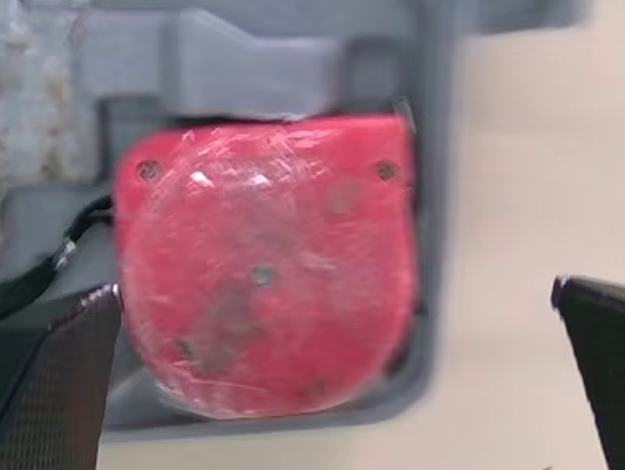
Input: How far back from the lens is the spot at pixel (422, 302), in cm? No need to be exact.
Output: about 14 cm
Input: Please tell me the depth of the spot at pixel (187, 79) as seen from the camera. In cm, please. No need to be exact.
Output: about 13 cm
Input: camera to the spot at pixel (190, 158) distance pls
In cm, please. No need to be exact.
Output: about 12 cm
